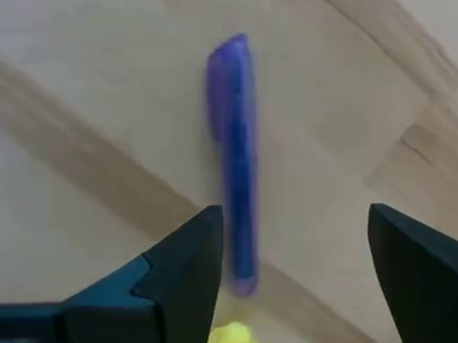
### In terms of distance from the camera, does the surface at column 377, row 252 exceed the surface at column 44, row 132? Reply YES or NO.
NO

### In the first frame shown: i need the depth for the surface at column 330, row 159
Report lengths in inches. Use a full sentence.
Along the camera's viewing axis, the surface at column 330, row 159 is 5.4 inches out.

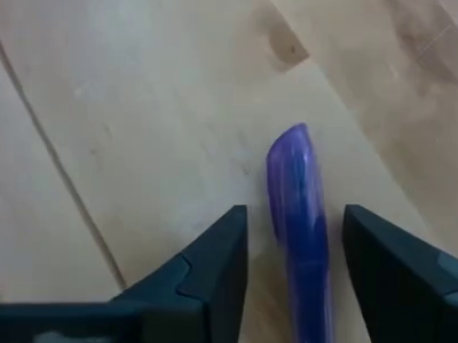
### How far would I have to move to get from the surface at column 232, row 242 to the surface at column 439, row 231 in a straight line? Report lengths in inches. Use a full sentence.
A string stretched from the surface at column 232, row 242 to the surface at column 439, row 231 would measure 2.3 inches.

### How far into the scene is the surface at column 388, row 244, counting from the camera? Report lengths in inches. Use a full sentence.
Along the camera's viewing axis, the surface at column 388, row 244 is 3.0 inches out.

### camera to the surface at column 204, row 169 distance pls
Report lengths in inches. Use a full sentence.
From the lens, the surface at column 204, row 169 is about 4.3 inches away.

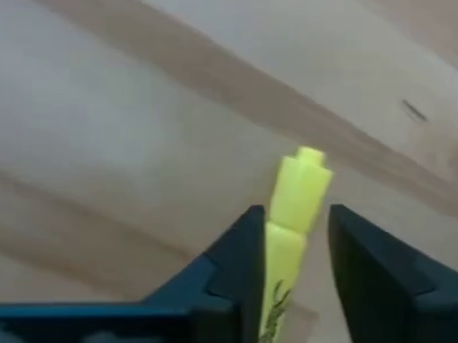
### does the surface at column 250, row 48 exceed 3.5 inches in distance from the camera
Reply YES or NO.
YES

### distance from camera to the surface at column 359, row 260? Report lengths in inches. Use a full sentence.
From where the picture was taken, the surface at column 359, row 260 is about 3.1 inches away.

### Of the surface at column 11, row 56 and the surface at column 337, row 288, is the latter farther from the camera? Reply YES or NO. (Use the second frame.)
NO

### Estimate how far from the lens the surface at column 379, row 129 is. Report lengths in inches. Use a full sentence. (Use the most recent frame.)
The surface at column 379, row 129 sits 5.9 inches from the camera.

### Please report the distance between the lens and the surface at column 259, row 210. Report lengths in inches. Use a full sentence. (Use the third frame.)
The picture puts the surface at column 259, row 210 at a depth of 3.9 inches.

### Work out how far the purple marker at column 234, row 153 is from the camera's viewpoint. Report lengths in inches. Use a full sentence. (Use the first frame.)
From where the picture was taken, the purple marker at column 234, row 153 is about 5.1 inches away.

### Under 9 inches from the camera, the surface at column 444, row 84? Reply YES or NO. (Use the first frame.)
YES

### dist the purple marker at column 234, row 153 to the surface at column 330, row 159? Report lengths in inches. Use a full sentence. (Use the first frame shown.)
The vector from the purple marker at column 234, row 153 to the surface at column 330, row 159 has a length of 1.4 inches.

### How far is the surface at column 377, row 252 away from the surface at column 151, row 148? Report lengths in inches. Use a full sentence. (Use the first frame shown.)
The distance from the surface at column 377, row 252 to the surface at column 151, row 148 is 3.2 inches.

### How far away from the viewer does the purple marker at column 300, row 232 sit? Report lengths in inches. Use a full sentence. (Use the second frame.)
The camera sees the purple marker at column 300, row 232 at a depth of 3.8 inches.

